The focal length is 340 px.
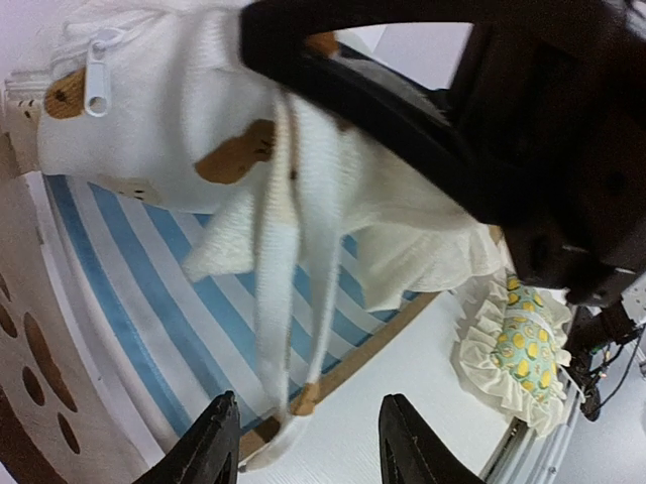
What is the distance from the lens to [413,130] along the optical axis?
76 millimetres

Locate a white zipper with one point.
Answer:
(98, 76)

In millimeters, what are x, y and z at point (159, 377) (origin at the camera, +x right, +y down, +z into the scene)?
(-104, 96, 204)

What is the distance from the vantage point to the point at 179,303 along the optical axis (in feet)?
0.82

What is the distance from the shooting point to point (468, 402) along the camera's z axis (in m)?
0.37

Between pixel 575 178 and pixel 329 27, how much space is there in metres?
0.06

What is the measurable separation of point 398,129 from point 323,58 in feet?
0.08

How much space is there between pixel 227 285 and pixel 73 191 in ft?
0.57

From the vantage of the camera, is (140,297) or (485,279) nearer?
(140,297)

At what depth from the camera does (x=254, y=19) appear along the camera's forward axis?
67 mm

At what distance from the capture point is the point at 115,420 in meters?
0.17

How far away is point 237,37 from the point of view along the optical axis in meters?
0.07

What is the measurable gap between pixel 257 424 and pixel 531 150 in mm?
226

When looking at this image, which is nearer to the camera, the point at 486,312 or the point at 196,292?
the point at 196,292

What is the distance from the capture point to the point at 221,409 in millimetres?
84

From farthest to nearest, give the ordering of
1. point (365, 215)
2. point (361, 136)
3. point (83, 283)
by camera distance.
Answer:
point (83, 283), point (365, 215), point (361, 136)

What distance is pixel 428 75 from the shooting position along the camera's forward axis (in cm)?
73.7

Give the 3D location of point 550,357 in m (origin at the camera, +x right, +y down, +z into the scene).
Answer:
(0.328, 0.167, 0.378)
